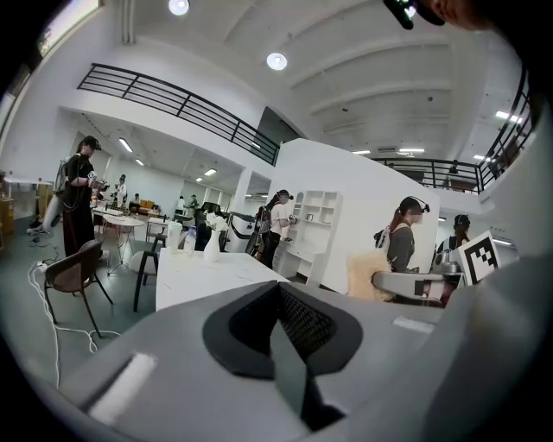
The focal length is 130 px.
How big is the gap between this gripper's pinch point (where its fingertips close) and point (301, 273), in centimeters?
289.3

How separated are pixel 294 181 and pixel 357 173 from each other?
1560mm

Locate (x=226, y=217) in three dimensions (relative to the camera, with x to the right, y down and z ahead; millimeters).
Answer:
(-1054, -37, 2703)

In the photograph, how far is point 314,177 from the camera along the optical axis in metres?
2.924

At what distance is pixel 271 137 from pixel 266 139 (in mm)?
415

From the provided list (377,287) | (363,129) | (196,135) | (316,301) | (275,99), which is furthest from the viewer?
(363,129)

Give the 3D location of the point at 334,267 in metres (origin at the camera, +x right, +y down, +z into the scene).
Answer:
(1.113, 0.916, 2.252)

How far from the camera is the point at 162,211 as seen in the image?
4.702m

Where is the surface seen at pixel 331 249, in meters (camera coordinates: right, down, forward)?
(1.072, 0.602, 2.366)

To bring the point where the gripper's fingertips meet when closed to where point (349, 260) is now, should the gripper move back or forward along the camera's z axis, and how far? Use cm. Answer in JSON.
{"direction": "forward", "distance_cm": 9.4}

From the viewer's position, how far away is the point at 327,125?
15.117 feet

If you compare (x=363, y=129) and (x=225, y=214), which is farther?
(x=363, y=129)

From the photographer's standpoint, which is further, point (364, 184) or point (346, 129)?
point (346, 129)

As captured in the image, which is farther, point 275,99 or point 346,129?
point 346,129

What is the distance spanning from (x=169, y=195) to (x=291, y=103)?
6217 millimetres

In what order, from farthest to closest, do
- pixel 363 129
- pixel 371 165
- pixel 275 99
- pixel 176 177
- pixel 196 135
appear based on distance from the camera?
1. pixel 176 177
2. pixel 363 129
3. pixel 275 99
4. pixel 196 135
5. pixel 371 165

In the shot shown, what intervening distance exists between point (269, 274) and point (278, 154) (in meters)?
4.131

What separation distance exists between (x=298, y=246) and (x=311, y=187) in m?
1.453

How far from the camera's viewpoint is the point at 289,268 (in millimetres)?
2591

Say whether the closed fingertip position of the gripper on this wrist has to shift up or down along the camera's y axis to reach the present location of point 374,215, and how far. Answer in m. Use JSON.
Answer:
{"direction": "up", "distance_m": 0.113}

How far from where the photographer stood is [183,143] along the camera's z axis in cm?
250.3

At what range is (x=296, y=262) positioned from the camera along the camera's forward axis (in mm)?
2711

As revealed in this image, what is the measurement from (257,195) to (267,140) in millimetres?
2485

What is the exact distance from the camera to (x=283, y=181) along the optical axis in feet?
11.877

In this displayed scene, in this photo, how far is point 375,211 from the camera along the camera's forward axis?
6.417ft

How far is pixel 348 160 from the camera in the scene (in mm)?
2400

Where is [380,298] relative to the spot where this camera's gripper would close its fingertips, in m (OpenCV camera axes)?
(0.152, 0.068, 0.038)
